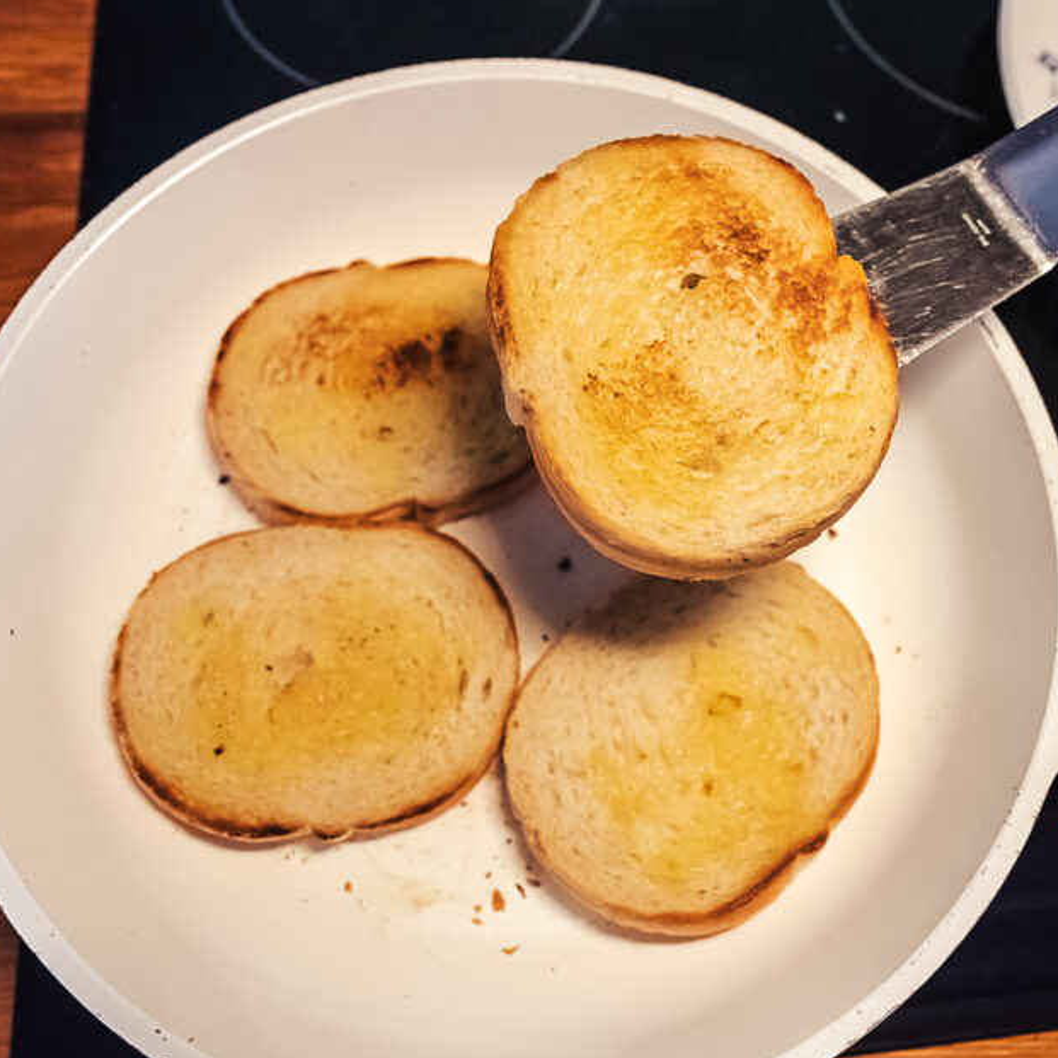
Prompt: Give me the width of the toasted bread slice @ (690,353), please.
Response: Around 9.8 centimeters, I'd say.

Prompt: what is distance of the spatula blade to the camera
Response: Around 30.7 centimeters.

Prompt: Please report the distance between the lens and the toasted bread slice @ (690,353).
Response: Depth: 28.4 centimeters.

